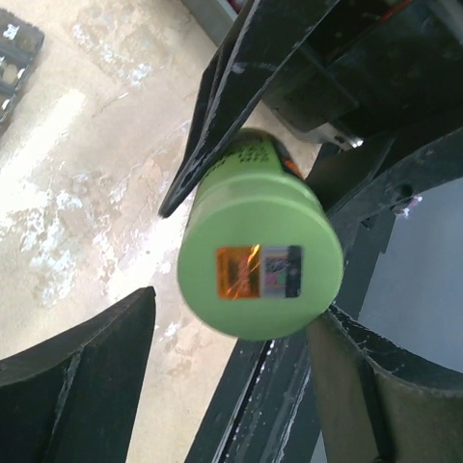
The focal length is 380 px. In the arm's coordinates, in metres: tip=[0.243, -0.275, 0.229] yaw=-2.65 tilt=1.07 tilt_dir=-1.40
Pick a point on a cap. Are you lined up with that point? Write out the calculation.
Cap: at (258, 256)
Going straight down, the gripper lands at: (228, 296)
Error right in the image ≈ -0.013 m, ignoring height (the point only appears right of the landing spot because of the viewpoint)
Error up in the image ≈ 0.012 m
Image right, in the arm's axes = (cos(yaw), sin(yaw)) = (cos(-2.65), sin(-2.65)) = (-0.882, -0.472)
Image up, in the arm's axes = (-sin(yaw), cos(yaw)) = (0.472, -0.882)
Move = error right × image right + error up × image up = -0.013 × (-0.882, -0.472) + 0.012 × (0.472, -0.882) = (0.017, -0.004) m
New position = tip + move = (0.243, -0.275) + (0.017, -0.004) = (0.260, -0.279) m
Length of the move = √(0.017² + (-0.004)²) = 0.017 m
Lined up (within 0.02 m)? 0.017 < 0.02, so yes
